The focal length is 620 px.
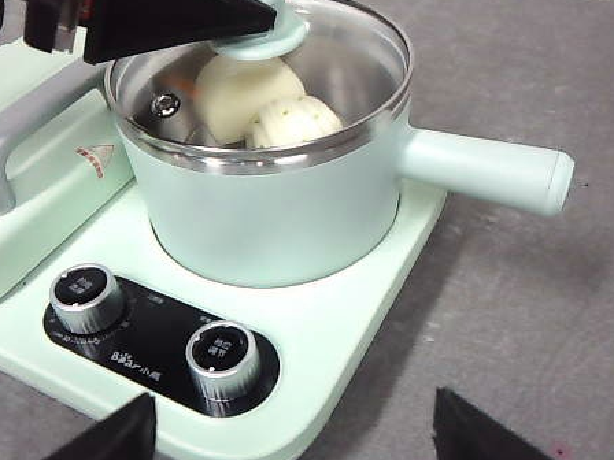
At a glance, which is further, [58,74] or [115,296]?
[58,74]

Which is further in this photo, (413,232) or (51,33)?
(413,232)

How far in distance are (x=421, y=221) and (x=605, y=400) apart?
138 mm

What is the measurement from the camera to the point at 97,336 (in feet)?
1.015

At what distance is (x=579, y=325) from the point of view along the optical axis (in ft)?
1.216

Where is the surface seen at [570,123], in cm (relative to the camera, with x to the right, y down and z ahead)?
(21.3, -8.5, 51.3)

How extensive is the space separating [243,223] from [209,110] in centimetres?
9.2

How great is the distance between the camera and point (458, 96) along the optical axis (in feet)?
1.806

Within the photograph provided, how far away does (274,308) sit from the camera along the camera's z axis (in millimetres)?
320

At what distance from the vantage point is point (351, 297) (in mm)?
324

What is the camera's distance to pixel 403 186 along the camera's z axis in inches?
15.09

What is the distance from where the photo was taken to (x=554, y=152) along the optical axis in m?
0.298

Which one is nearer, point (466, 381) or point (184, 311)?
point (184, 311)

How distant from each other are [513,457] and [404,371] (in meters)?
0.269

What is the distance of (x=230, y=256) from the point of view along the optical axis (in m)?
0.317

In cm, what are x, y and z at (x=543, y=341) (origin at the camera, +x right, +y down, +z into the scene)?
(13.8, 6.6, 36.4)

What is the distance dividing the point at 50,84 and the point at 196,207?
0.428ft
